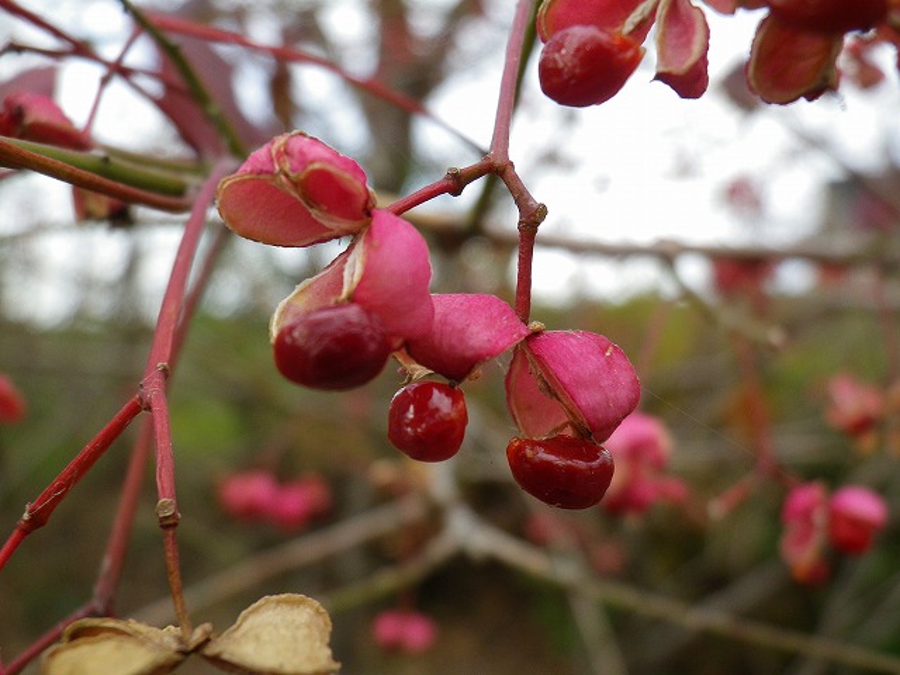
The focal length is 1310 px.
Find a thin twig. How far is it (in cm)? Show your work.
Pixel: (293, 556)
Endpoints: (138, 618), (425, 502)
Apparent size = √((425 − 138)² + (618 − 502)²) = 310 px
True size ≈ 5.2 cm
Distance from the camera = focal length × true size ÷ apparent size = 1310 × 5.2 ÷ 310 = 22.0 cm
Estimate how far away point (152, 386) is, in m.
0.069
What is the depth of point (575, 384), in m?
0.068
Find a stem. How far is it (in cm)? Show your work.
Pixel: (158, 384)
Endpoints: (183, 637), (217, 165)
Apparent size = √((217 − 183)² + (637 − 165)²) = 473 px
True size ≈ 2.5 cm
Distance from the camera = focal length × true size ÷ apparent size = 1310 × 2.5 ÷ 473 = 6.9 cm
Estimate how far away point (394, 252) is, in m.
0.064
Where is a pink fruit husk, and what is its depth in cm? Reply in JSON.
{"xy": [373, 280], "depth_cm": 6.4}
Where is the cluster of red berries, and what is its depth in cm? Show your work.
Pixel: (423, 326)
Endpoints: (225, 179), (609, 470)
Apparent size = √((609 − 225)² + (470 − 179)²) = 482 px
True size ≈ 2.5 cm
Distance from the camera = focal length × true size ÷ apparent size = 1310 × 2.5 ÷ 482 = 6.8 cm
